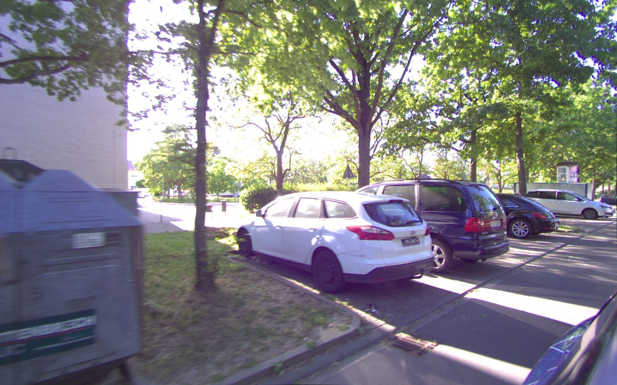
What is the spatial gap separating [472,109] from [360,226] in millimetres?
12275

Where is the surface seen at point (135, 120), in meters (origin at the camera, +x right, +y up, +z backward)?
(-5.36, 2.09, -10.10)

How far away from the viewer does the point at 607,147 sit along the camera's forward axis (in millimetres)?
38366

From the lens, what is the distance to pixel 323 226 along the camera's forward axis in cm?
489

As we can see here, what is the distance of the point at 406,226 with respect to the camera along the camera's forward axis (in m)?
4.51

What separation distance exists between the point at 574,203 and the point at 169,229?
22.9 metres

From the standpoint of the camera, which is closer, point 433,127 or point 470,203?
point 470,203

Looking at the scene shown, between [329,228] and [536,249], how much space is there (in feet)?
22.4

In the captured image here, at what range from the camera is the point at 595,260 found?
701 centimetres

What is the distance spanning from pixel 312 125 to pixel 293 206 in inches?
632

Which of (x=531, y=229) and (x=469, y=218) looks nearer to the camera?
(x=469, y=218)

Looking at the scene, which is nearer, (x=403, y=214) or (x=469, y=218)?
(x=403, y=214)

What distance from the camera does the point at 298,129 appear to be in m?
23.7

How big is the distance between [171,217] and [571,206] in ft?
77.7

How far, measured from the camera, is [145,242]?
7.88 meters

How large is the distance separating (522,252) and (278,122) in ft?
50.5

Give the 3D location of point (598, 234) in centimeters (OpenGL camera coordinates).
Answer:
(1048, -155, -1135)

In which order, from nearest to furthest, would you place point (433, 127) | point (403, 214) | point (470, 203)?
point (403, 214)
point (470, 203)
point (433, 127)

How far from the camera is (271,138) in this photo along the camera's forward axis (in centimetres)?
2005

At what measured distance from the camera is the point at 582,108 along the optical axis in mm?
33367

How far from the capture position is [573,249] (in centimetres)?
847

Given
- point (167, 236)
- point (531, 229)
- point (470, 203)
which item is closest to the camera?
point (470, 203)

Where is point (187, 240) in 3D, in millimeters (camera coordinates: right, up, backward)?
(-3122, -1318, -8519)
